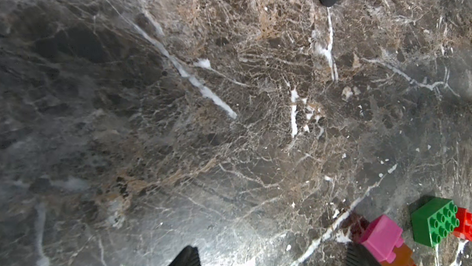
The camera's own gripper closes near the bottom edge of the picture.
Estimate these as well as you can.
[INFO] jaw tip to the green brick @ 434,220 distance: 25.5 centimetres
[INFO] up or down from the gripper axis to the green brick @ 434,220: down
